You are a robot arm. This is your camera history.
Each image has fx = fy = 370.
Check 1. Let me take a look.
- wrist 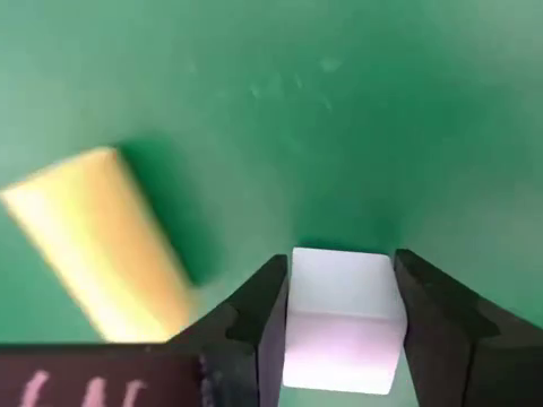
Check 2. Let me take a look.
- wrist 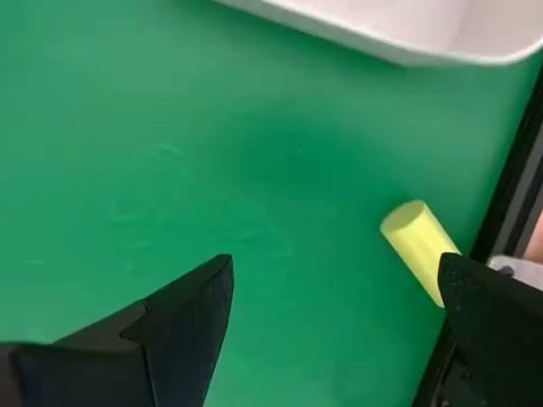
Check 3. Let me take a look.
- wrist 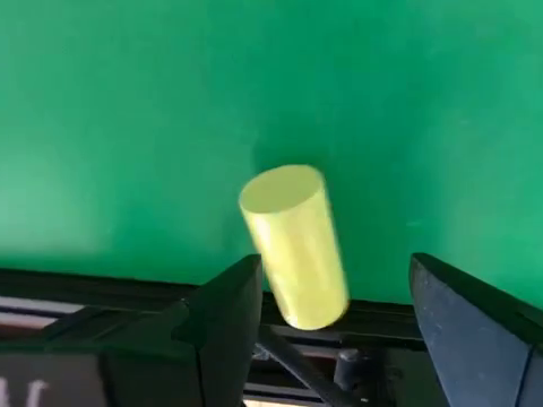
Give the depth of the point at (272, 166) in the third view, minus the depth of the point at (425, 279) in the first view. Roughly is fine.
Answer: 6 centimeters
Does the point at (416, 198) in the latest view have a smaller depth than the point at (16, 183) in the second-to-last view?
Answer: Yes
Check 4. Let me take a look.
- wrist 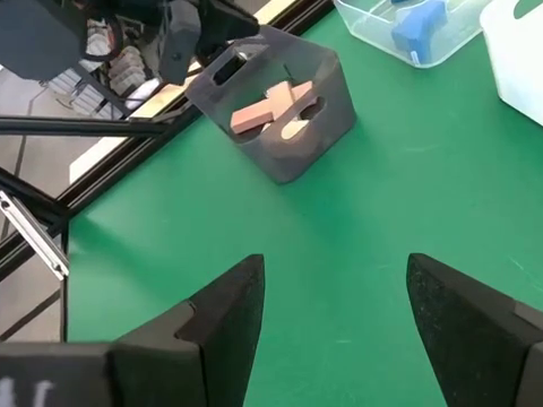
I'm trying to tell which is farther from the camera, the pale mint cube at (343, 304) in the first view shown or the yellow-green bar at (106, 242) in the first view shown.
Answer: The yellow-green bar
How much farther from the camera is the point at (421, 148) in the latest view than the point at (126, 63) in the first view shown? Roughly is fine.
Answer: 24 centimeters
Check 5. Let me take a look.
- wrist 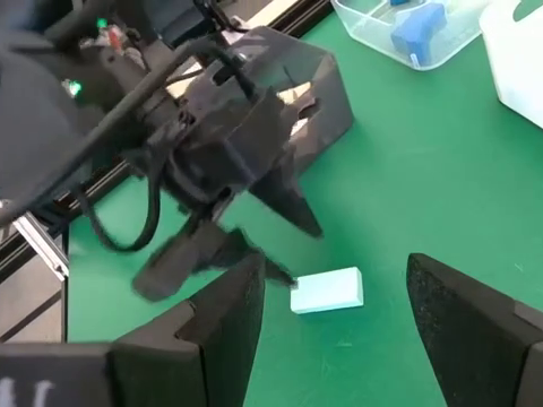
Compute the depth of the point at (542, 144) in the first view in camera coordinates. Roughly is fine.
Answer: Around 9 centimeters
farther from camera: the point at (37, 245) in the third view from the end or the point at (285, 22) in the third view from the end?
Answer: The point at (37, 245) in the third view from the end
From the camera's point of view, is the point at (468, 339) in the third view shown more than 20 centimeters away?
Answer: No
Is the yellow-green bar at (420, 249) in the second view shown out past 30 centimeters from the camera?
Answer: No
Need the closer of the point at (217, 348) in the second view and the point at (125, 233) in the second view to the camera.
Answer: The point at (217, 348) in the second view
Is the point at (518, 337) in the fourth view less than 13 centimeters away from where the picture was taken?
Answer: Yes
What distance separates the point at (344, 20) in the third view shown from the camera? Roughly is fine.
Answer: Around 11 centimeters
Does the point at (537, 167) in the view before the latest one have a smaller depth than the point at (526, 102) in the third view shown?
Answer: No
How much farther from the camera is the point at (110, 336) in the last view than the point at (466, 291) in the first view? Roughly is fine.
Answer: 37 centimeters
